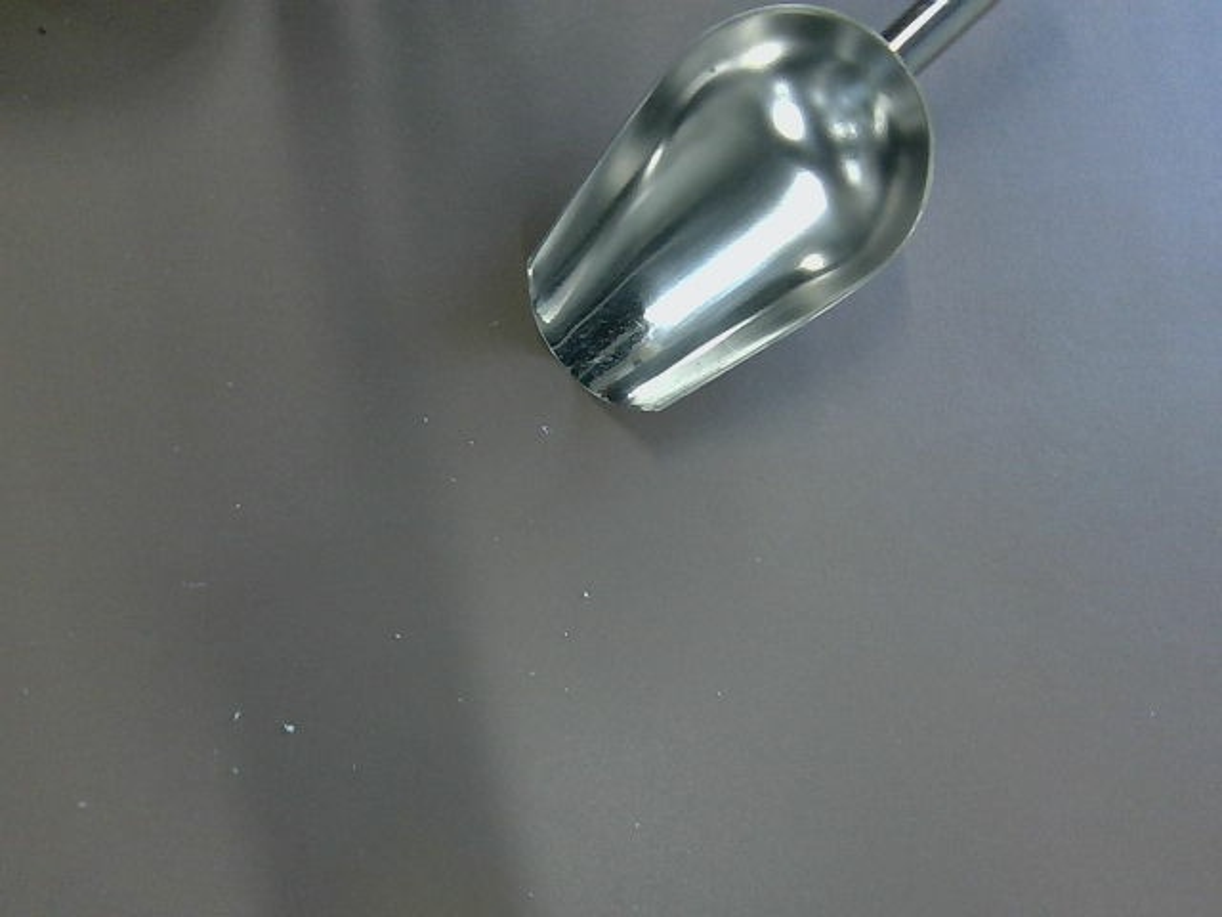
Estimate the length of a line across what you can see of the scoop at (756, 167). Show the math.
True size ≈ 9.6 cm
Edges: (655, 87), (879, 266)
Size in pixels = sqrt((879 - 655)^2 + (266 - 87)^2) = 287 px
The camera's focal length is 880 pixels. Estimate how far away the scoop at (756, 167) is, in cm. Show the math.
Depth = focal length * true size / size in pixels = 880 * 9.6 / 287 = 29.4 cm
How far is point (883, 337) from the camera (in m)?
0.332
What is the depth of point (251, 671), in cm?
32.2
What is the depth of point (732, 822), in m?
0.327
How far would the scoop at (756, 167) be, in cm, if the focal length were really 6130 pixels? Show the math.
Depth = focal length * true size / size in pixels = 6130 * 9.6 / 287 = 205.0 cm
